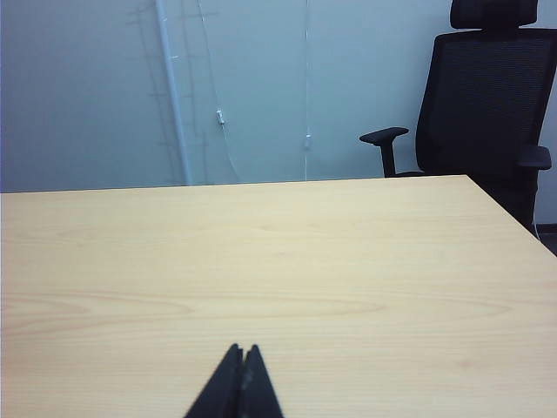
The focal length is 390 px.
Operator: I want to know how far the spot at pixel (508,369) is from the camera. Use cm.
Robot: 30.5 centimetres
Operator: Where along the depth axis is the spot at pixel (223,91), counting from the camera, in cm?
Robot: 179.2 centimetres
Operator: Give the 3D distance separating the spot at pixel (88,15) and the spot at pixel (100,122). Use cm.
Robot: 45.9 centimetres
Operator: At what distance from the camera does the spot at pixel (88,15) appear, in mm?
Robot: 1671 millimetres
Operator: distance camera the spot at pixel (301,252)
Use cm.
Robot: 49.1 centimetres
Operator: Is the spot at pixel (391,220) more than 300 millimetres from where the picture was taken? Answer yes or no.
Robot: yes
